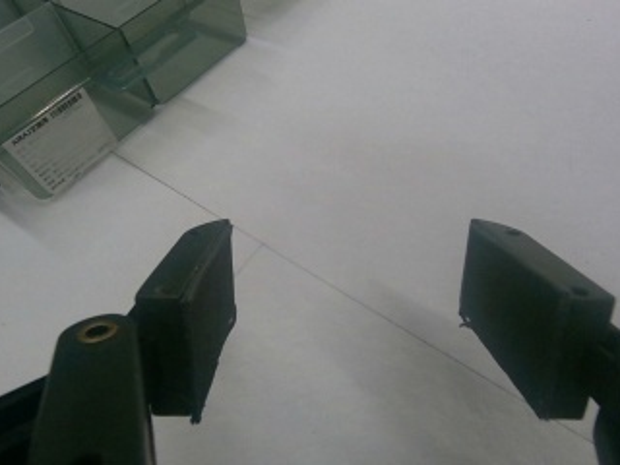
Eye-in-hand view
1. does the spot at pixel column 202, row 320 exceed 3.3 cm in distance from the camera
Yes
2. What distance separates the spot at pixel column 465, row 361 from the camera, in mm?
About 119 mm
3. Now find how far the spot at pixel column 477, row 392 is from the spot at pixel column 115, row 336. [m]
About 0.095 m
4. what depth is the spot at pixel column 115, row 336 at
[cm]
About 6.5 cm
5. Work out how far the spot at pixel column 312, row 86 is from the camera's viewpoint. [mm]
About 190 mm
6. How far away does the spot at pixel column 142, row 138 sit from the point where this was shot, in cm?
About 18.5 cm
